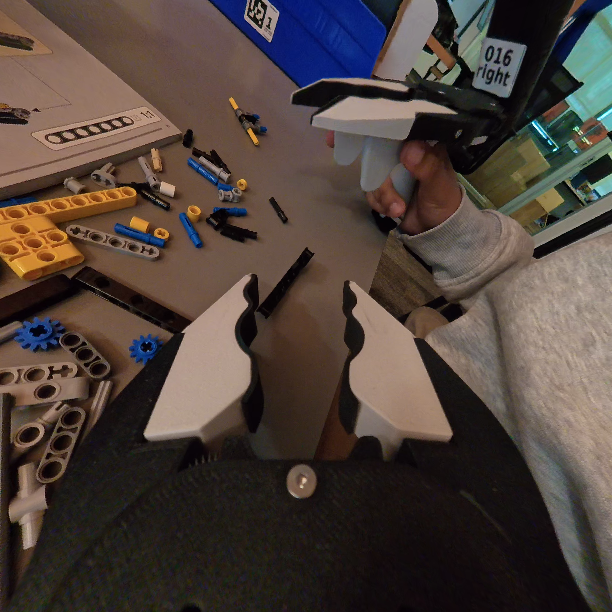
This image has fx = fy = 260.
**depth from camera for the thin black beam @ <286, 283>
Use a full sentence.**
The z-distance from the camera to the thin black beam @ <286, 283> is 178 mm.

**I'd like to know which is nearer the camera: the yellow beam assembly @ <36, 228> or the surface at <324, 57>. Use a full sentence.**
Measured from the camera, the closer of the yellow beam assembly @ <36, 228> and the surface at <324, 57> is the yellow beam assembly @ <36, 228>.

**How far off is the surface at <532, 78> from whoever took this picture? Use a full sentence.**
Measured from the camera, the surface at <532, 78> is 189 mm away.

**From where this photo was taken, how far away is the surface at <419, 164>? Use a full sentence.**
The picture puts the surface at <419, 164> at a depth of 198 mm.

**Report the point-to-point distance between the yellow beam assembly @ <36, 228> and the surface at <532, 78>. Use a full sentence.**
Going straight from the yellow beam assembly @ <36, 228> to the surface at <532, 78> covers 325 mm.

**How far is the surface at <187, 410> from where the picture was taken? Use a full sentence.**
The surface at <187, 410> lies at roughly 67 mm from the camera.

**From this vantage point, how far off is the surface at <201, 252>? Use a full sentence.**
From the viewpoint of this photo, the surface at <201, 252> is 161 mm away.

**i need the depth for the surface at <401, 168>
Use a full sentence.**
Relative to the camera, the surface at <401, 168> sits at a depth of 229 mm.

